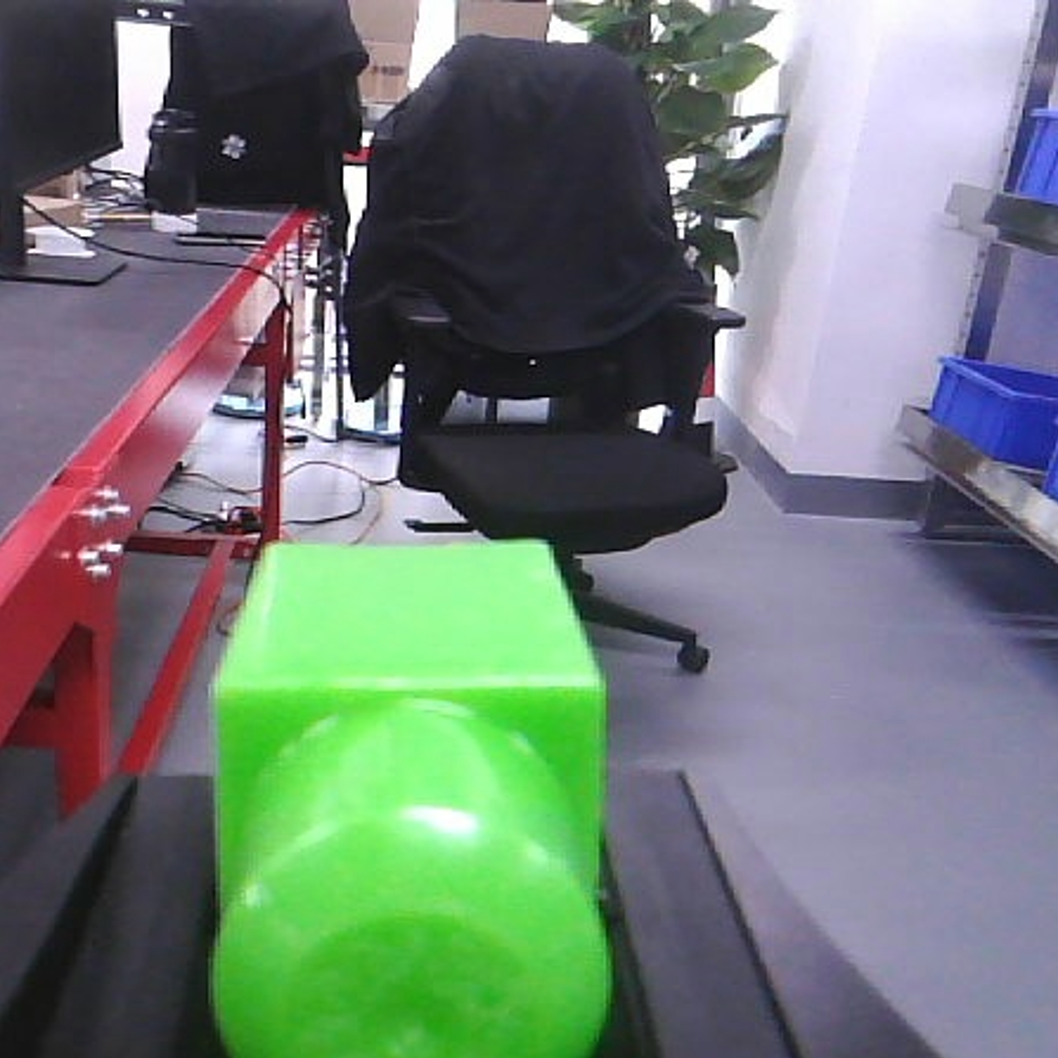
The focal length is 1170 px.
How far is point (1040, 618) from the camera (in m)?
2.54
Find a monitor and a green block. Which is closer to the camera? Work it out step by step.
Monitor: at (46, 107), depth: about 159.7 cm
Green block: at (408, 782), depth: about 8.2 cm
Compare the depths: 8.2 < 159.7
Closer to the camera: green block
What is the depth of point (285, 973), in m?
0.08
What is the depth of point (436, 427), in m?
2.23
